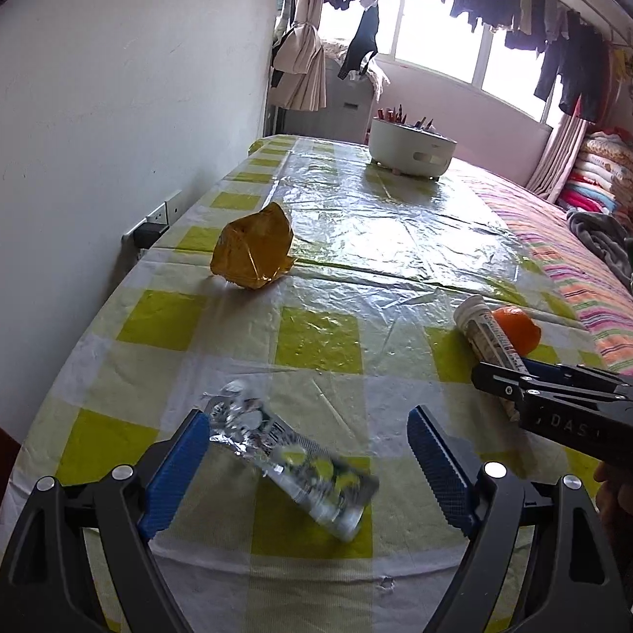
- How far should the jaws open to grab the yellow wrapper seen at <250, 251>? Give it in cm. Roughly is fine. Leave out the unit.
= 7
